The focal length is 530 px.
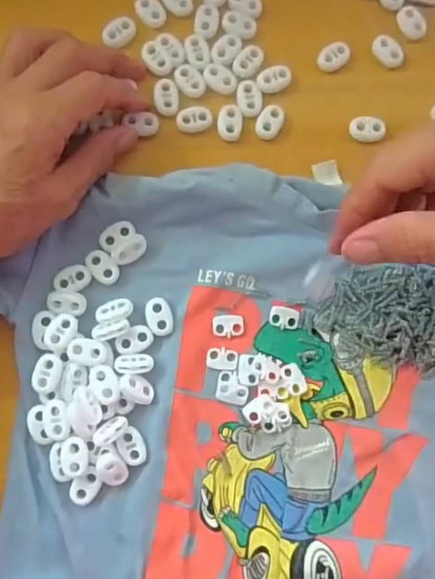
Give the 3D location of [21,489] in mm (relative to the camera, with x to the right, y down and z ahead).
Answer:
(-112, 114, 293)

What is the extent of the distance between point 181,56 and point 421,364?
0.240 metres

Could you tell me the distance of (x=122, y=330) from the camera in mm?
307

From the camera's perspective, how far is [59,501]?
295 millimetres

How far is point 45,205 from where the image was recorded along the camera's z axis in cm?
28.6

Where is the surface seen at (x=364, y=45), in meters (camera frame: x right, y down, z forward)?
(0.093, -0.156, 0.353)

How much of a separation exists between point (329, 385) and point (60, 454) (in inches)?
6.38

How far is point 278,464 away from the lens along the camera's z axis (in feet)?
1.032

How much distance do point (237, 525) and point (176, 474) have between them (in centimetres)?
4.6

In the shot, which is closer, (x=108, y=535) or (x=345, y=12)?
(x=108, y=535)

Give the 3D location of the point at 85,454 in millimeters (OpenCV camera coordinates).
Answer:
(-74, 93, 292)

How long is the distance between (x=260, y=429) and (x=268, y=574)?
0.080 m

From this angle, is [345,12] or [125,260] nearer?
[125,260]

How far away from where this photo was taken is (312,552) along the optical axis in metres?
0.307

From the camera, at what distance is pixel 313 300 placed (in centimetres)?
32.8

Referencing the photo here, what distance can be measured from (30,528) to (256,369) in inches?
6.21

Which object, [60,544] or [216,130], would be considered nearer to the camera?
[60,544]

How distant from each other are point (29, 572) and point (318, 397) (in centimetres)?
19.3

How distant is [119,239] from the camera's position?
316 millimetres

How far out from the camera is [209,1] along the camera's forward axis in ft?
1.125

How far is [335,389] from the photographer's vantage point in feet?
1.060
